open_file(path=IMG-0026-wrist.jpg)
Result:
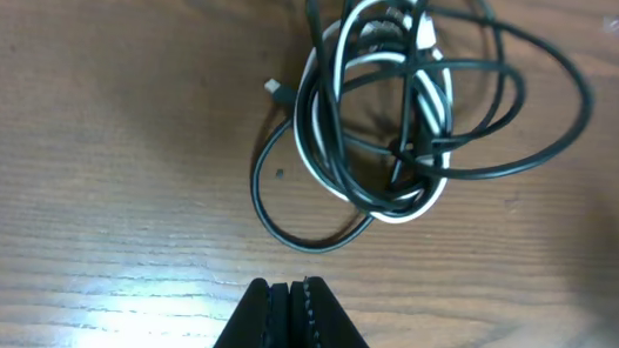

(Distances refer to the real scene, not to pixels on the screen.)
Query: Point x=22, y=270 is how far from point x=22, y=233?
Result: 2 centimeters
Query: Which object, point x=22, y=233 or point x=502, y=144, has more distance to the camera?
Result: point x=502, y=144
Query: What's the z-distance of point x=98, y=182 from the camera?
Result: 19 centimeters
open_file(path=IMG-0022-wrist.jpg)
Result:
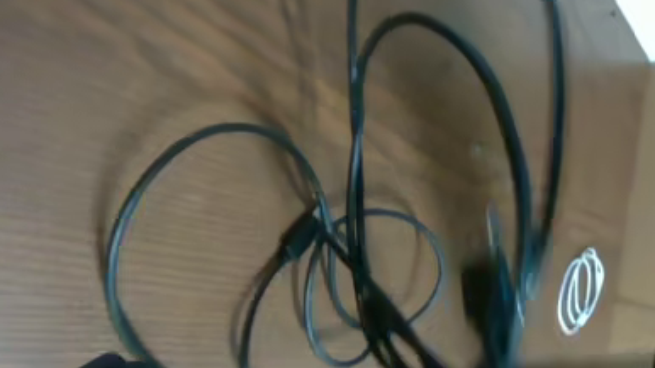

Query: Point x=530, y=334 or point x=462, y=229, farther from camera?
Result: point x=530, y=334
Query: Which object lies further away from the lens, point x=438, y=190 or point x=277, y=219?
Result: point x=438, y=190
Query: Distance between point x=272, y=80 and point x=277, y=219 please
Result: 8 centimeters
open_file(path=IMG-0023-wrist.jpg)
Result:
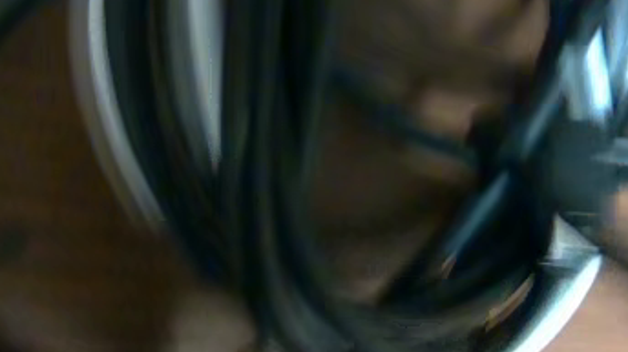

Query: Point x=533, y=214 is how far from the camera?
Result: 12 centimeters
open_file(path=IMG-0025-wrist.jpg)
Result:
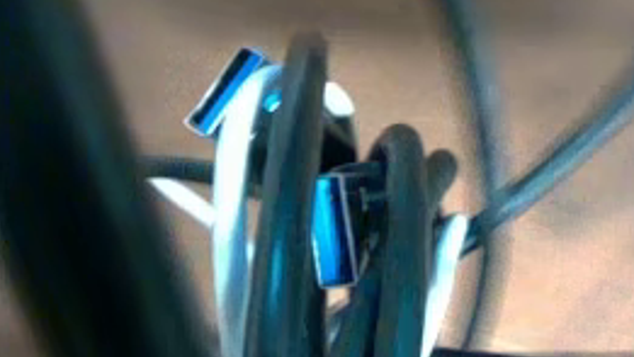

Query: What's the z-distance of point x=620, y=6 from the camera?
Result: 36 centimeters
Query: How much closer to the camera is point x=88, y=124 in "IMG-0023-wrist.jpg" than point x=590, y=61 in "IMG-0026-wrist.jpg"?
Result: 20 centimeters
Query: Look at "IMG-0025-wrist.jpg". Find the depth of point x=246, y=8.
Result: 31 centimeters
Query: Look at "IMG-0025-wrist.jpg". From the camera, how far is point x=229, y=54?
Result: 30 centimeters
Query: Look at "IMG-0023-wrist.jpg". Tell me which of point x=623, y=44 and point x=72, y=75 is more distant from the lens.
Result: point x=623, y=44
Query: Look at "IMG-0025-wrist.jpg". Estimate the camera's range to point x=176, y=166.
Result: 28 centimeters
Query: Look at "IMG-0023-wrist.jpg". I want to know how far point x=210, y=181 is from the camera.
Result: 9 centimeters
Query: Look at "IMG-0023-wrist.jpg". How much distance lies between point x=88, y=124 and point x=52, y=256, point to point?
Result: 2 centimeters
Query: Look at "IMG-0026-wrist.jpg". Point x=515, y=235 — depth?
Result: 27 centimeters
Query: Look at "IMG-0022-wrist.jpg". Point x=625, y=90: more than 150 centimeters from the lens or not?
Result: no
